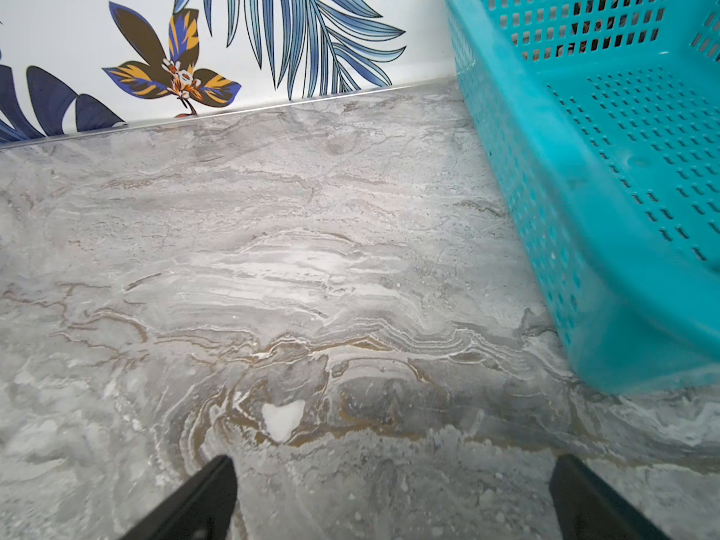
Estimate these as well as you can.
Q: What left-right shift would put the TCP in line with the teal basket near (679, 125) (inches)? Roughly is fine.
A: right 8
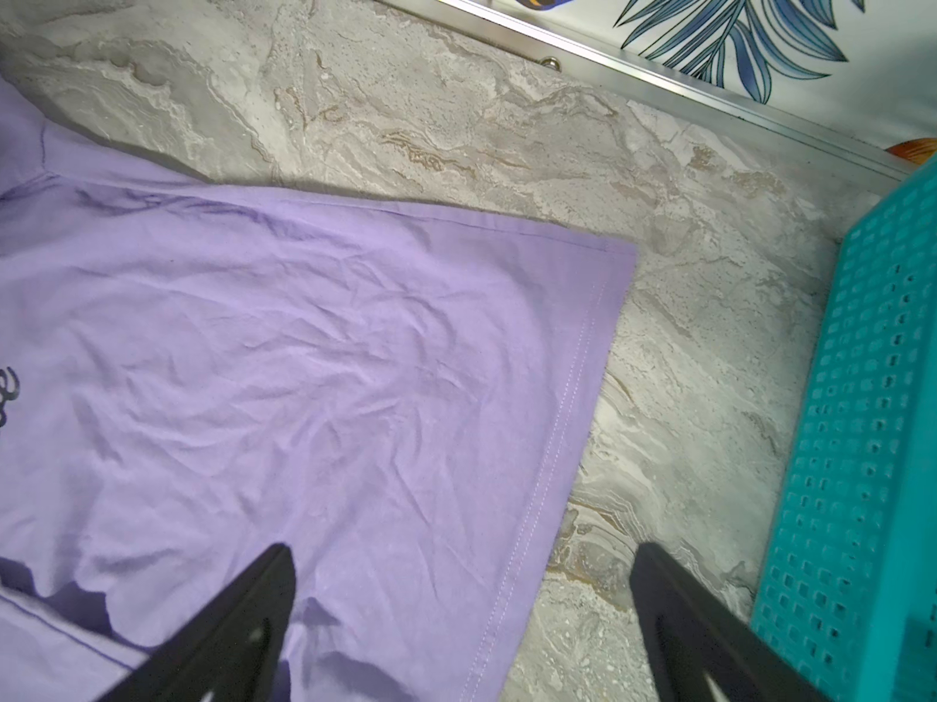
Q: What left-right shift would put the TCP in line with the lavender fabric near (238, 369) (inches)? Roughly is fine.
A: left 6
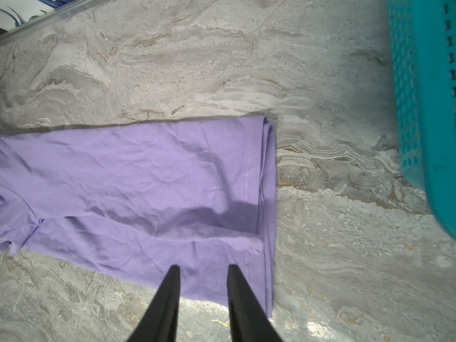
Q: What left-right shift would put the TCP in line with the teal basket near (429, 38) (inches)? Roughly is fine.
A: right 5
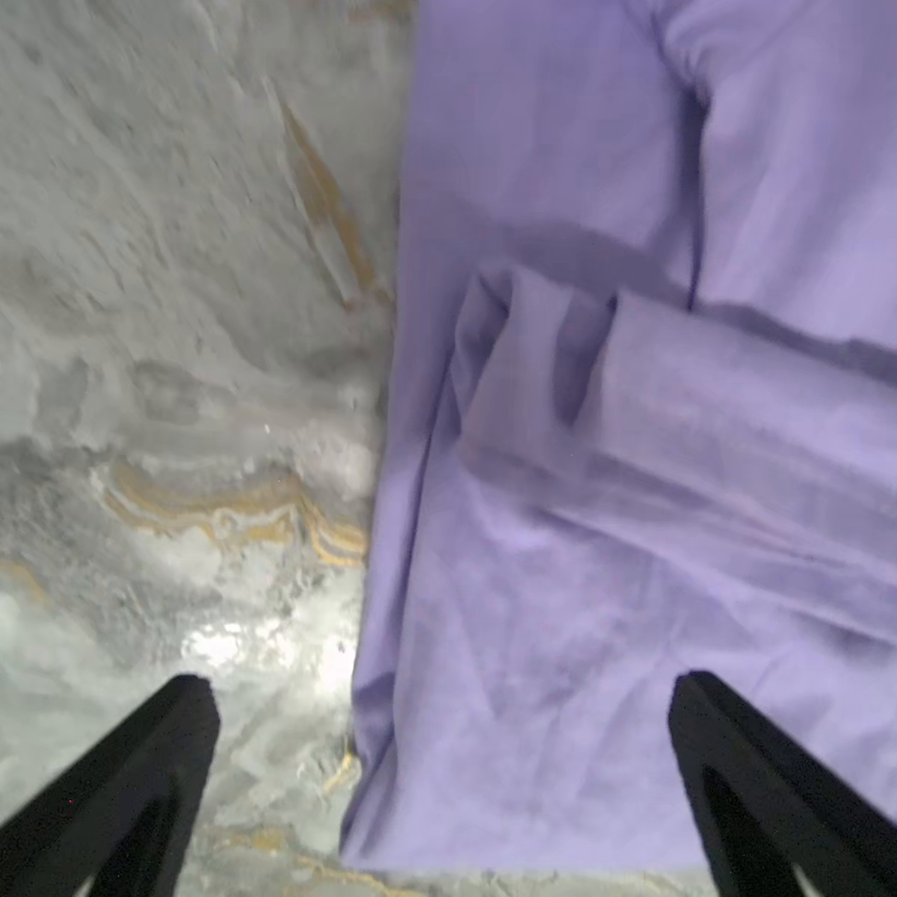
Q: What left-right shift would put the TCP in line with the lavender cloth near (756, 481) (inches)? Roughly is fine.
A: right 3
